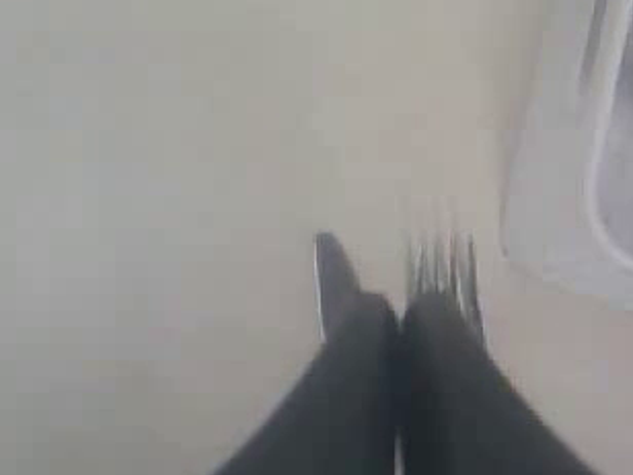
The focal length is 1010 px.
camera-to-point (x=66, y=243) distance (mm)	322
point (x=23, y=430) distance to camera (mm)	313
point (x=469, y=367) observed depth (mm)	95
